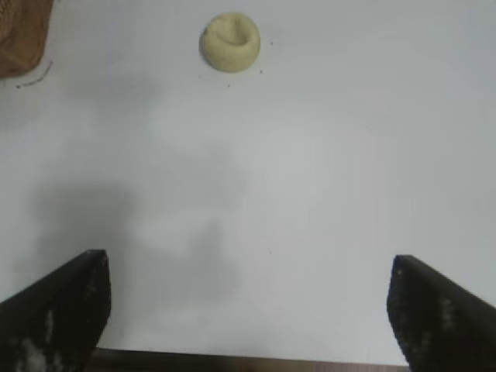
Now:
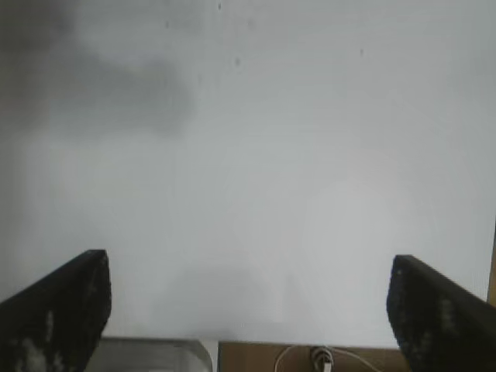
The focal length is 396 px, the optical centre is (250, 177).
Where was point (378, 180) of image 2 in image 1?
[405, 149]
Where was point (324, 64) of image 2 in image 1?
[338, 53]
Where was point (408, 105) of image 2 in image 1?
[423, 80]
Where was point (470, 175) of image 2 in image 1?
out of view
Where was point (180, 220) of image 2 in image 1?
[207, 194]
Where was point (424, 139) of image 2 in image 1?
[445, 109]
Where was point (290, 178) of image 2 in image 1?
[315, 151]
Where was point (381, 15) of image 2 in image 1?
[385, 13]
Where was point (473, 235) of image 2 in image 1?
out of view
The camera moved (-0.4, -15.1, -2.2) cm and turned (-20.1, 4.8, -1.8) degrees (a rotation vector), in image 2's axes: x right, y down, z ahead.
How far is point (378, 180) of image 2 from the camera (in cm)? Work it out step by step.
Match in image 1: (405, 149)
Lens distortion: small
Corrected for the turn = (405, 149) rotated by (20.1, -4.8, 1.8) degrees = (383, 8)
Shift in y = 8 - 180 = -172 px
Pixels from centre = 8 - 177 = -169 px
Depth = (focal length · move down - pixels from centre · move ahead) / shift = (396 · (-15.1) - (-169) · (-2.2)) / (-172) = (-5979.6 - 371.8) / (-172) = -6351.4 / (-172) = 36.9 cm
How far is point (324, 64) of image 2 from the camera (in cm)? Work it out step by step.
Match in image 1: (338, 53)
Lens distortion: small
Corrected for the turn = (338, 53) rotated by (20.1, -4.8, 1.8) degrees = (324, -119)
Shift in y = -119 - 64 = -183 px
Pixels from centre = -119 - 177 = -296 px
Depth = (focal length · move down - pixels from centre · move ahead) / shift = (396 · (-15.1) - (-296) · (-2.2)) / (-183) = (-5979.6 - 651.2) / (-183) = -6630.8 / (-183) = 36.2 cm
